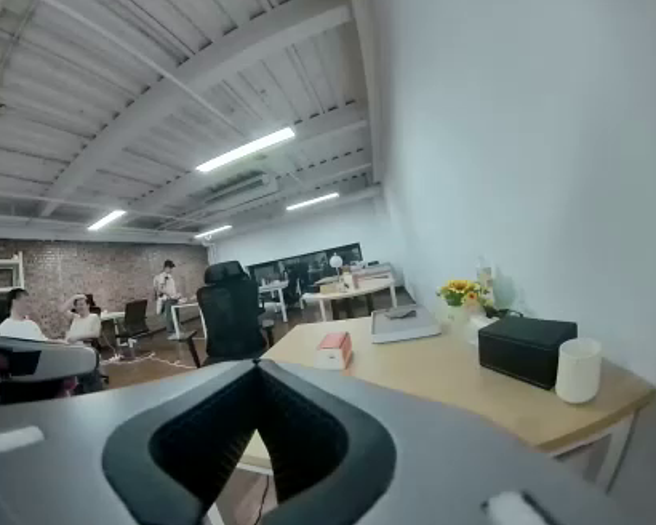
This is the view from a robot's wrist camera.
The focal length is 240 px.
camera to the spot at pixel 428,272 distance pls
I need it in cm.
262.9 cm
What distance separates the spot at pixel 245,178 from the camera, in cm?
439.7 cm
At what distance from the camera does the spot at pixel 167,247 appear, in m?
5.426 m
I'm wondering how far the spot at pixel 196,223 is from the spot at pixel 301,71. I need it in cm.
403.0 cm
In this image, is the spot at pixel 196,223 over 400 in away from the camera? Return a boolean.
False
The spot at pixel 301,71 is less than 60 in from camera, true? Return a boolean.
False
